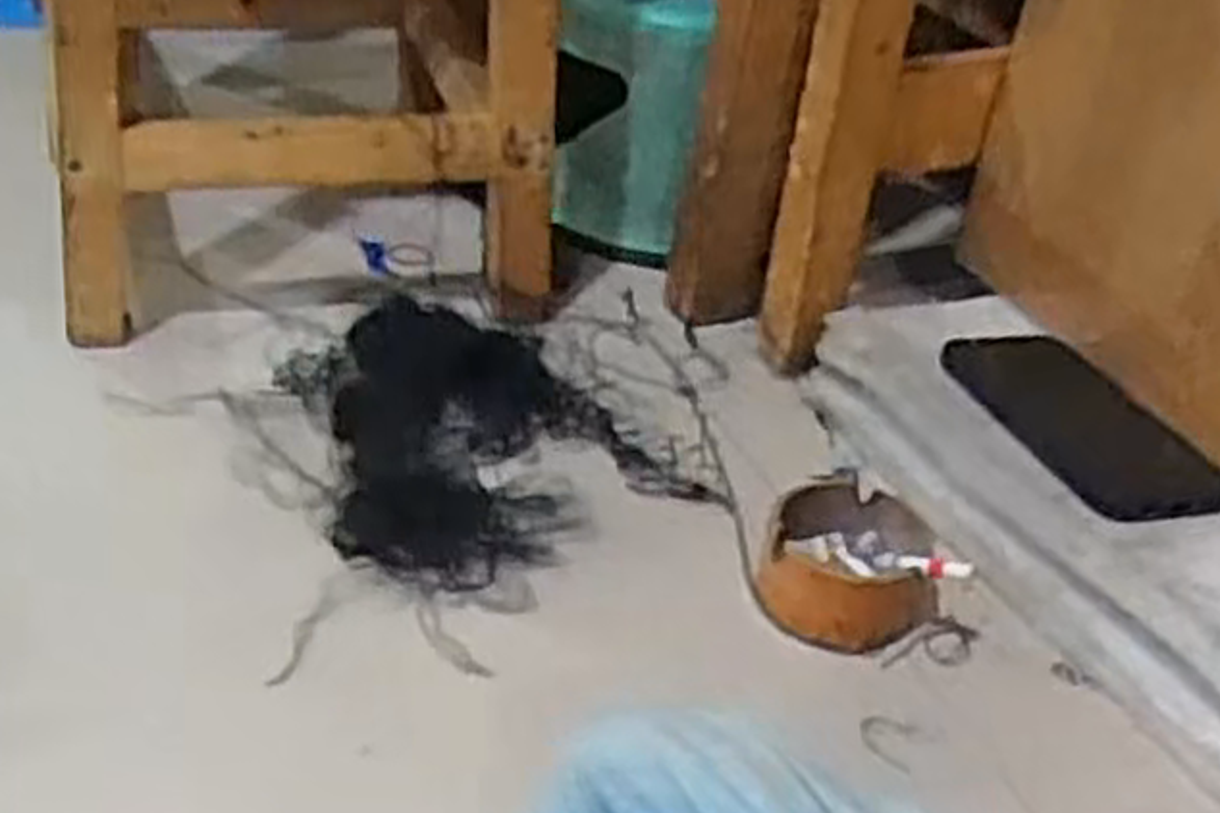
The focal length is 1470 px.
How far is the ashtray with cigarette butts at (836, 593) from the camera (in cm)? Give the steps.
Edges: (754, 586), (936, 586)
True size ≈ 9.3 cm
Size in the image = 936 − 754 = 182 px
Distance from the camera = focal length × true size / size in the image = 1470 × 9.3 / 182 = 75.1 cm
